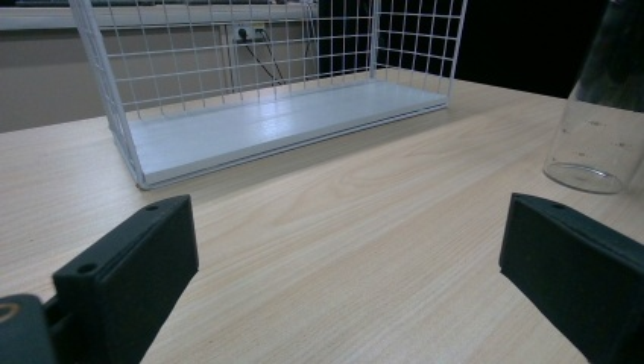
(1) Estimate the real-world distance between the spot at (272, 281) and the spot at (603, 346). Give it in centimetres. Tell me briefly.
Solution: They're about 14.3 cm apart.
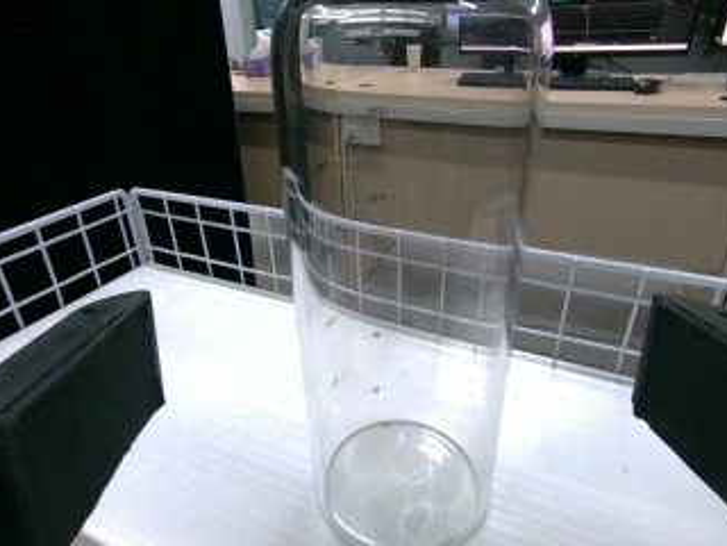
(2) Estimate the real-world distance between the spot at (723, 199) and the spot at (666, 224). Give it in centimetres. Tell me briefly.
Solution: They're about 13.4 cm apart.
